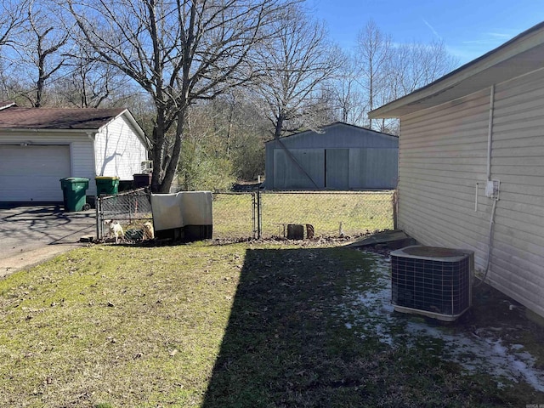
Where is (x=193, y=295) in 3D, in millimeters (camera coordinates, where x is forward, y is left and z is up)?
(5148, 1035, -1203)

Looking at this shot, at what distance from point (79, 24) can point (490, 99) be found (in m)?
11.2

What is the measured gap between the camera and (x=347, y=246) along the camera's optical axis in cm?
791

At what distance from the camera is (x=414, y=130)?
26.7 ft

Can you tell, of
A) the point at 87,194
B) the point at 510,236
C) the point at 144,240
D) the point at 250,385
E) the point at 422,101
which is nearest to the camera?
the point at 250,385

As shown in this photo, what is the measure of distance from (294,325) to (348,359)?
2.87 feet

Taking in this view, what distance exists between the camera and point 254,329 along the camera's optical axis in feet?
13.4

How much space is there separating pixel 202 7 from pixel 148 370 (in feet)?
36.2

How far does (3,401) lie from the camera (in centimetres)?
282

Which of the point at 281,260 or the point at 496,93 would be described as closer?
the point at 496,93

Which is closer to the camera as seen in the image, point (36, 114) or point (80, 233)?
point (80, 233)

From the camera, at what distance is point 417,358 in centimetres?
337

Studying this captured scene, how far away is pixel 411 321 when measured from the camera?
4.13 m

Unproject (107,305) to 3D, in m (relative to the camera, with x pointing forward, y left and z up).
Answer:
(4.79, 2.01, -1.24)

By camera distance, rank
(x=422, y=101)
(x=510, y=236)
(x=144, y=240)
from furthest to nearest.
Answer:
(x=144, y=240) > (x=422, y=101) > (x=510, y=236)

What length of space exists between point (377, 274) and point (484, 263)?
145 cm

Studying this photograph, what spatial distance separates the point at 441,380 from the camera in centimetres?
301

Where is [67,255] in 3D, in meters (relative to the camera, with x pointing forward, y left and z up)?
(7.29, 3.81, -0.96)

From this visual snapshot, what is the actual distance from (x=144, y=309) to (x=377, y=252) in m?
4.44

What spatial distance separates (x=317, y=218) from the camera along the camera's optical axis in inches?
472

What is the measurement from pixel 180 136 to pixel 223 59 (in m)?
2.90

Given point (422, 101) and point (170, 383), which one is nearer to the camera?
point (170, 383)

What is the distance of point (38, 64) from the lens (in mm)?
23156
